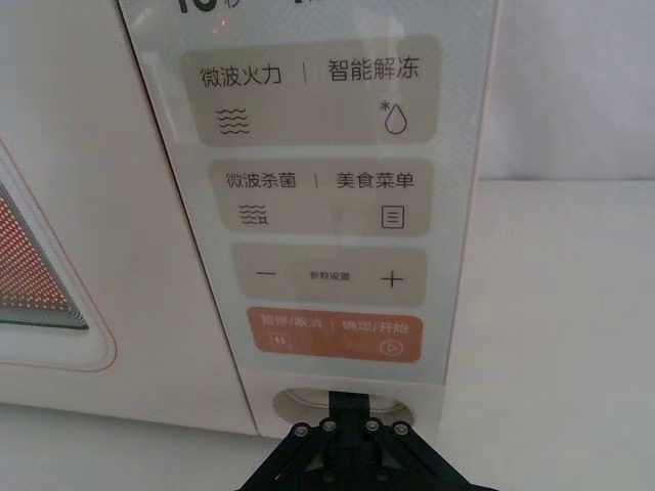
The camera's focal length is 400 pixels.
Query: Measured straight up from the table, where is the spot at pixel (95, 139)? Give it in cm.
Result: About 16.0 cm
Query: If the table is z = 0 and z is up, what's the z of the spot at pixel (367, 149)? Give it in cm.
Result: About 15.7 cm
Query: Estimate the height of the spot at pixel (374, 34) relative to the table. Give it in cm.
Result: About 18.2 cm
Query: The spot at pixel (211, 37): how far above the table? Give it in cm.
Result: About 18.3 cm
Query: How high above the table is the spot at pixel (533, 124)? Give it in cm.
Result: About 5.6 cm
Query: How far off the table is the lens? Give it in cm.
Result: About 19.7 cm
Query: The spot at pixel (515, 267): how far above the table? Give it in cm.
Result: About 0.0 cm
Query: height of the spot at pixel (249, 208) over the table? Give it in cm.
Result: About 14.0 cm
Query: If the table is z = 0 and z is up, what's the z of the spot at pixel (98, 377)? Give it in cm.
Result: About 5.0 cm
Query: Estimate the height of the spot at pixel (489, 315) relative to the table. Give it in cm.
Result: About 0.0 cm
